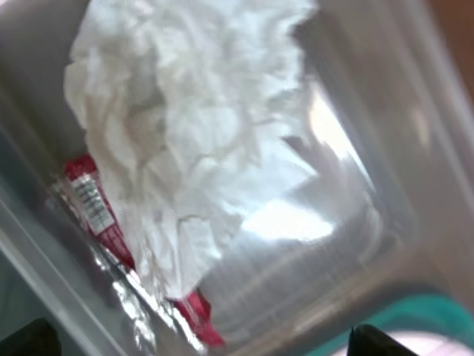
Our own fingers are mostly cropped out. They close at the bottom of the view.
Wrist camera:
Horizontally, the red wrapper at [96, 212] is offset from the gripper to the left.
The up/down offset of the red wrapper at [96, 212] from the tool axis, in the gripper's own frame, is 1.5 in down.
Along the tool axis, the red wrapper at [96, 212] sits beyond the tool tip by 5.3 in.
